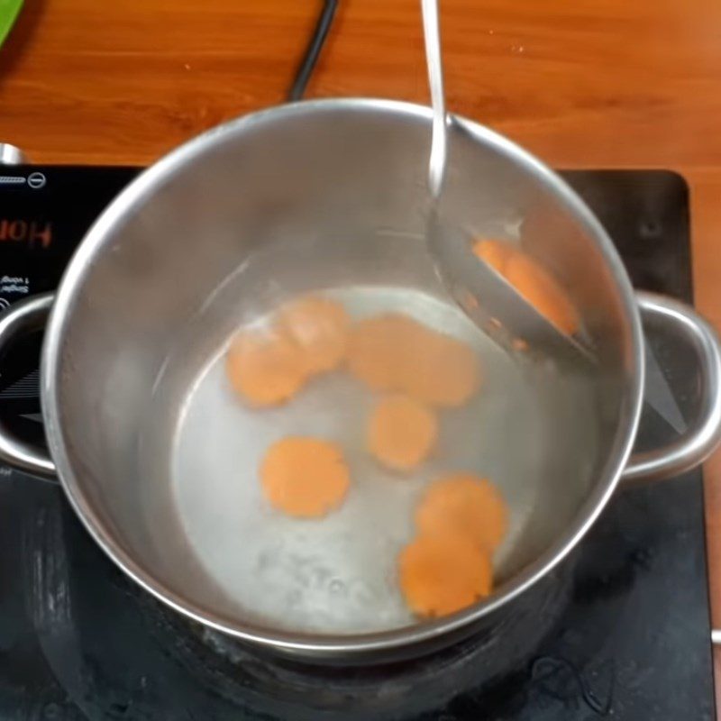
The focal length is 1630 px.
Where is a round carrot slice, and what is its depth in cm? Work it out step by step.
Pixel: (442, 573)
Edges: (399, 578), (491, 569)
Size in pixels = sqrt((491 - 399)^2 + (578 - 569)^2) = 92 px
Actual size: about 4.0 cm
Distance = focal length * actual size / size in pixels = 1630 * 4.0 / 92 = 70.9 cm
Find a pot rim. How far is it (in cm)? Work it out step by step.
Pixel: (320, 639)
Edges: (54, 310), (617, 477)
Size in pixels = sqrt((617 - 54)^2 + (477 - 310)^2) = 587 px
Actual size: about 22.2 cm
Distance = focal length * actual size / size in pixels = 1630 * 22.2 / 587 = 61.6 cm
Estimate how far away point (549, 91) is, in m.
0.77
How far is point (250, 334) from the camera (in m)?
0.80
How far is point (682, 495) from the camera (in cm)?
68.6
